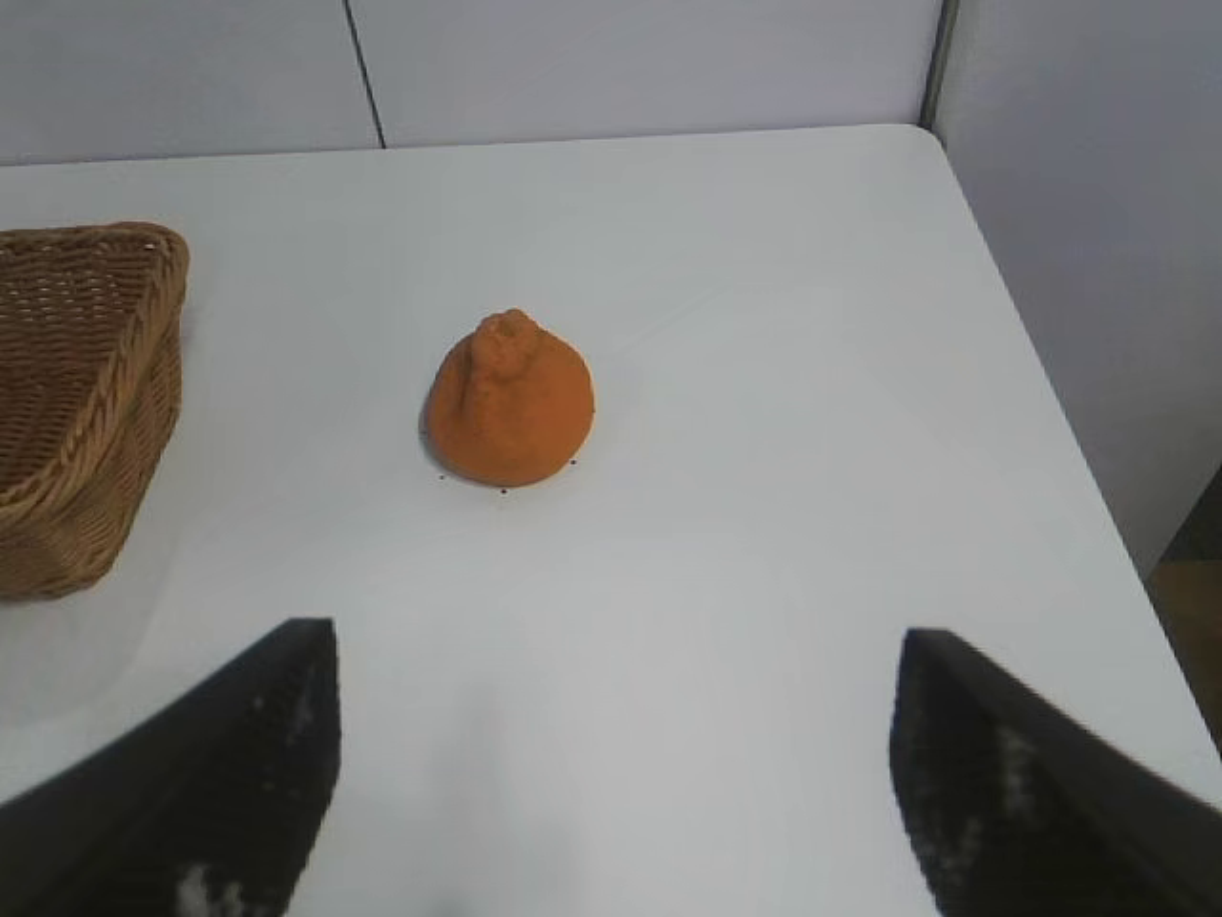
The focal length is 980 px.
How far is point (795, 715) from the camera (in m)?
0.384
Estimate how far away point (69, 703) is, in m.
0.400
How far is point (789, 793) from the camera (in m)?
0.362
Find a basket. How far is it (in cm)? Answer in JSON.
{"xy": [90, 295], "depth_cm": 49.7}
